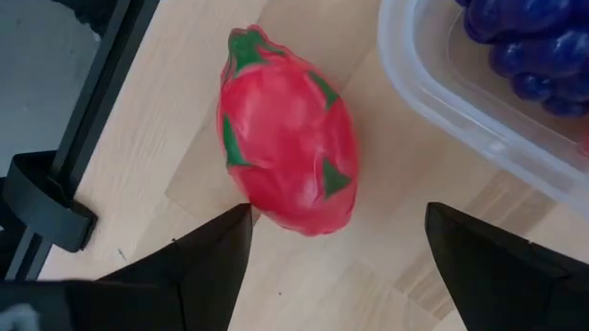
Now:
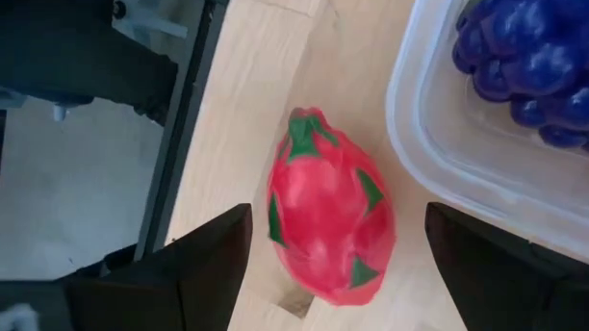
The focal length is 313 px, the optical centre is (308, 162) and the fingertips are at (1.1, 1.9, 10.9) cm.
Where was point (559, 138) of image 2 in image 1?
[528, 88]
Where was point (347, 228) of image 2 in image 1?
[311, 131]
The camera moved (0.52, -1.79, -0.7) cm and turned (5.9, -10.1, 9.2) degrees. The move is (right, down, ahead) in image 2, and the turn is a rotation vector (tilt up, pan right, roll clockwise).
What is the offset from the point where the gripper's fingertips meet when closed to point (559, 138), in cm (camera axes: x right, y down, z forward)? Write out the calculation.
Match in image 1: (528, 88)
Lens distortion: small
Without the rotation = (528, 88) rotated by (-5.9, 10.1, -9.2) degrees = (600, 70)
Shift in y = 70 − 138 = -68 px
Pixels from centre = 70 − 162 = -92 px
Depth = (focal length × move down − pixels from centre × move ahead) ÷ shift = (313 × (-1.79) − (-92) × (-0.7)) ÷ (-68) = (-560.27 − 64.4) ÷ (-68) = -624.67 ÷ (-68) = 9.2 cm
Right of the camera = (x − centre x) × depth ÷ focal length = (559 − 308) × 9.2 ÷ 313 = 7.4 cm
Down from the camera = (y − centre y) × depth ÷ focal length = (138 − 162) × 9.2 ÷ 313 = -0.7 cm
Offset = (right, down, depth) − fingertips = (7.4, -0.7, 9.2) − (1.1, 1.9, 10.9) = (6.3, -2.6, -1.7) cm
Would closing now pinch that exact spot? no
